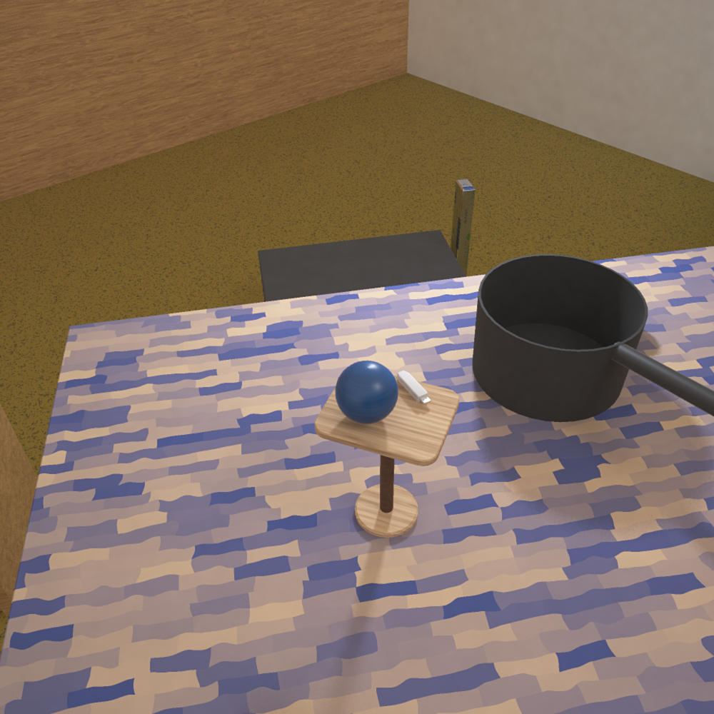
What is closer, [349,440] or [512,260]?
[349,440]

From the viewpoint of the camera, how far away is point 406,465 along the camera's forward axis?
78.9 cm

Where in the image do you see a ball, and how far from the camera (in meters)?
[366, 392], 0.588 meters

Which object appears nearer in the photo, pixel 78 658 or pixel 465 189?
pixel 78 658

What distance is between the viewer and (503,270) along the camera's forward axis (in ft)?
2.96

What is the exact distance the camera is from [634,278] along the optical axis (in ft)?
3.50

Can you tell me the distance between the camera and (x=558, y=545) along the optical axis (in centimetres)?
70.4

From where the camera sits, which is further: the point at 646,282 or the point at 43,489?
the point at 646,282

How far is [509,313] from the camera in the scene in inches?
37.71

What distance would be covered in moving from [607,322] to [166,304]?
2.02m

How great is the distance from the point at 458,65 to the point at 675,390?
3966 mm

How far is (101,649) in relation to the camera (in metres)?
0.63

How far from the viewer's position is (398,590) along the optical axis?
669 mm

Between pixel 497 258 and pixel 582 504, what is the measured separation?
219.1 centimetres

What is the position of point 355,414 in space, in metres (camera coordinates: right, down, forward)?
(-0.001, 0.050, 0.597)

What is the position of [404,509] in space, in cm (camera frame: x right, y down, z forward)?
(5.1, 16.2, 73.2)

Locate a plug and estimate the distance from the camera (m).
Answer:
(413, 387), 0.649 m

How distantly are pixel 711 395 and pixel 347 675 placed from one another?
43.5cm

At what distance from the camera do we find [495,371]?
83.8 cm
